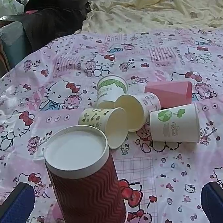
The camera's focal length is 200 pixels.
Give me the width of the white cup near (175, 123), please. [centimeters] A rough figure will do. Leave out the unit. 6
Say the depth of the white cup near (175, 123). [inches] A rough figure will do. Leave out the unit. 13
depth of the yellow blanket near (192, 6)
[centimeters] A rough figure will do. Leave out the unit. 119
